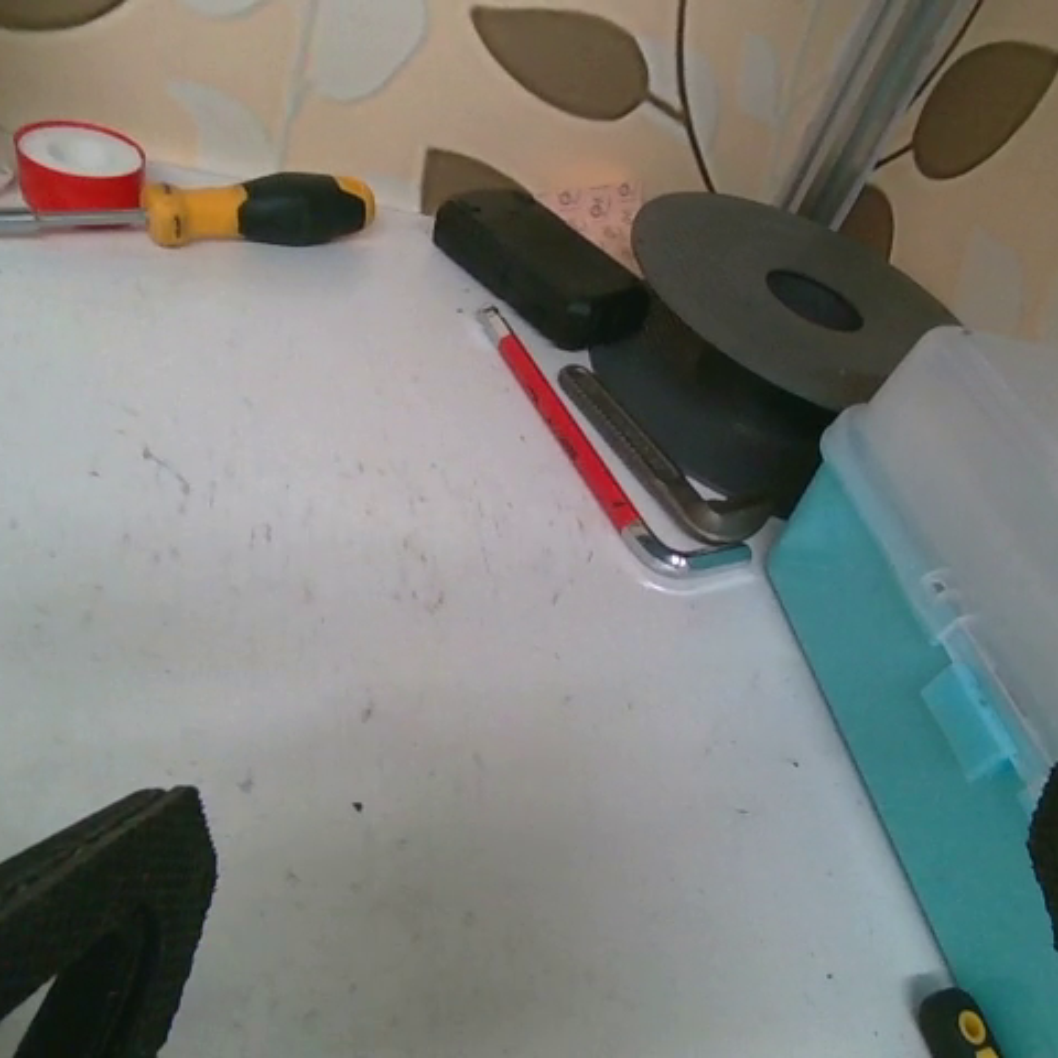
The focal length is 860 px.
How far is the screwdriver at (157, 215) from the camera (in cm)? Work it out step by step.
True size ≈ 2.7 cm
Endpoints: (157, 184), (157, 243)
Size in the image = 243 - 184 = 59 px
Distance from the camera = focal length × true size / size in the image = 860 × 2.7 / 59 = 39.4 cm
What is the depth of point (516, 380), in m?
0.42
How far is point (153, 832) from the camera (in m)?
0.09
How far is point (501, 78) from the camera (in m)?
0.49
